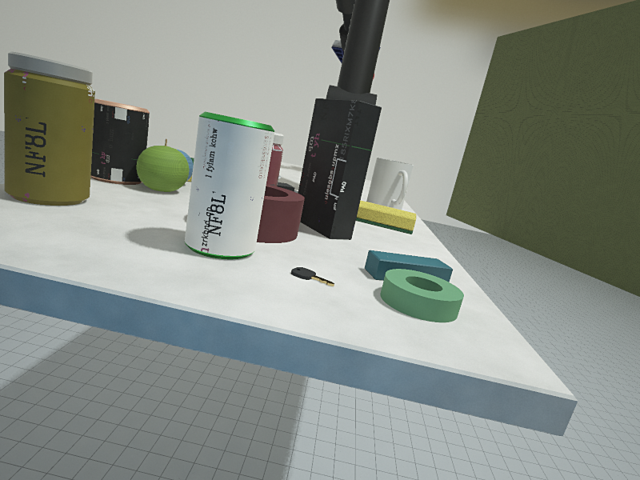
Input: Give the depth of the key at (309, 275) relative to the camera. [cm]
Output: 34
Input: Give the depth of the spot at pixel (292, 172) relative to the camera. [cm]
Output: 123
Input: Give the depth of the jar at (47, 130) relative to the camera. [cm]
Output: 37
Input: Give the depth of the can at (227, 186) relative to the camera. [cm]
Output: 33
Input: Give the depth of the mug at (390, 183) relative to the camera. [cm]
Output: 79
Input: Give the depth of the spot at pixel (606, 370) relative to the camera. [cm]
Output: 173
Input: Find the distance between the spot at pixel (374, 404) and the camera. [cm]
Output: 118
